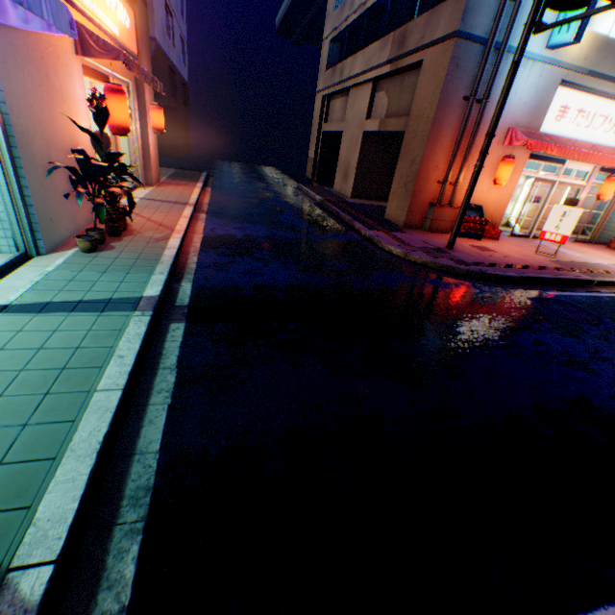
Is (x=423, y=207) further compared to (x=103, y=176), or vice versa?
(x=423, y=207)

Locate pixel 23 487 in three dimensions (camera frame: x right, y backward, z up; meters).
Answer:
(-1.88, -2.04, -1.19)

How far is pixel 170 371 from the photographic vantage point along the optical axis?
3.47 meters

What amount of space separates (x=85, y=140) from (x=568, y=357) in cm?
1019

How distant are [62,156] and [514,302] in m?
9.69

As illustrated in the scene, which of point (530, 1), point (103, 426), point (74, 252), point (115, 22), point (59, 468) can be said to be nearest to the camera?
point (59, 468)

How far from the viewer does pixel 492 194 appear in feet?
39.1

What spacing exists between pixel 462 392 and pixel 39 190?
706 centimetres

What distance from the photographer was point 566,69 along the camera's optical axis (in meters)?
10.3

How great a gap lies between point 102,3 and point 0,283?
23.6ft

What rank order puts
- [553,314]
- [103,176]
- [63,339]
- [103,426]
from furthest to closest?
[553,314], [103,176], [63,339], [103,426]

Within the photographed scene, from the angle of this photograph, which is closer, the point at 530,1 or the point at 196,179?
the point at 530,1

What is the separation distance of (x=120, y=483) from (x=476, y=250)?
430 inches

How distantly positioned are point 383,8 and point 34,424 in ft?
65.4

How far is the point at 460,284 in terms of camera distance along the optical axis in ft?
24.6

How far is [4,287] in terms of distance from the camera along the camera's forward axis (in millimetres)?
4160

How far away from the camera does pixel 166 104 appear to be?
18.4 meters

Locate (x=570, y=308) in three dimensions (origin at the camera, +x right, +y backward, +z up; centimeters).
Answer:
(604, -707, -3)

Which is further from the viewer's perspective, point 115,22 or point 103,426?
point 115,22

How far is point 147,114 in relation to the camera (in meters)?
10.9

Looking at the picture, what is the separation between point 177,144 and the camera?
23.5 meters

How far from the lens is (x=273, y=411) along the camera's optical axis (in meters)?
3.18

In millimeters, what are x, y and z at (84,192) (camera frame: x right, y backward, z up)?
(-3840, -5285, 1974)
